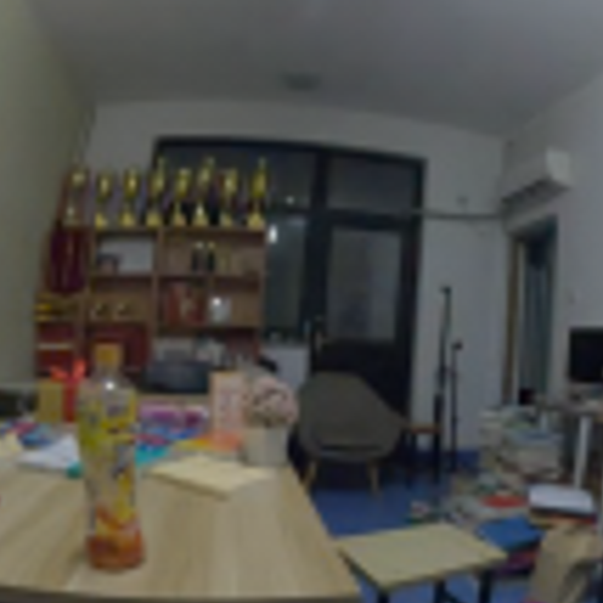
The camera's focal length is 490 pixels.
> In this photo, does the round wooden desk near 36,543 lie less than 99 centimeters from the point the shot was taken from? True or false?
true
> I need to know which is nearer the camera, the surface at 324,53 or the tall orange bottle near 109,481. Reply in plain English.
In the depth comparison of the surface at 324,53 and the tall orange bottle near 109,481, the closer one is the tall orange bottle near 109,481.
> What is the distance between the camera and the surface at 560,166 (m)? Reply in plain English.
The surface at 560,166 appears at a camera distance of 3.232 meters.
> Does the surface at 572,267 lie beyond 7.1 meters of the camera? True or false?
false
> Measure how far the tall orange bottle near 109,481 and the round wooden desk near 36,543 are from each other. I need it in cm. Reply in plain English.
The distance separating the tall orange bottle near 109,481 and the round wooden desk near 36,543 is roughly 16.3 centimeters.
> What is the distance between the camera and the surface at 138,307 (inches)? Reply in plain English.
The depth of the surface at 138,307 is 146.9 inches.
